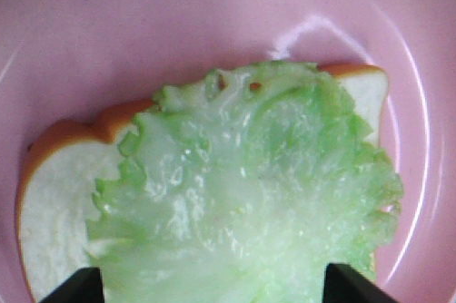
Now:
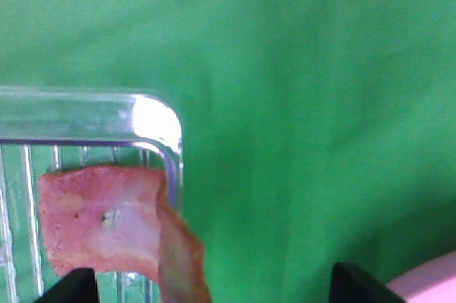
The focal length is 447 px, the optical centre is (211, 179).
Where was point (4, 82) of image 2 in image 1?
out of view
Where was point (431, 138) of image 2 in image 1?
out of view
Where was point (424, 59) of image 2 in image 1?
out of view
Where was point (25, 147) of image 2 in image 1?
out of view
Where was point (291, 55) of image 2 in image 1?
out of view
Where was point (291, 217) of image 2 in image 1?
out of view
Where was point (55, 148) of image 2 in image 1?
out of view
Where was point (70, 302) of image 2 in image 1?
on the gripper
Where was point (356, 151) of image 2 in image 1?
out of view
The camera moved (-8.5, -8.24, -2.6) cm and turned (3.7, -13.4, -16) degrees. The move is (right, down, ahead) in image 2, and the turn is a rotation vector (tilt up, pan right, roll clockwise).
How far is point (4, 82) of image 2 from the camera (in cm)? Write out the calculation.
Match in image 1: out of view, so can't triangulate
Estimated depth ≈ 16.3 cm
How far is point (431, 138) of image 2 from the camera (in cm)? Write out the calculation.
Match in image 1: out of view, so can't triangulate
Estimated depth ≈ 16.6 cm
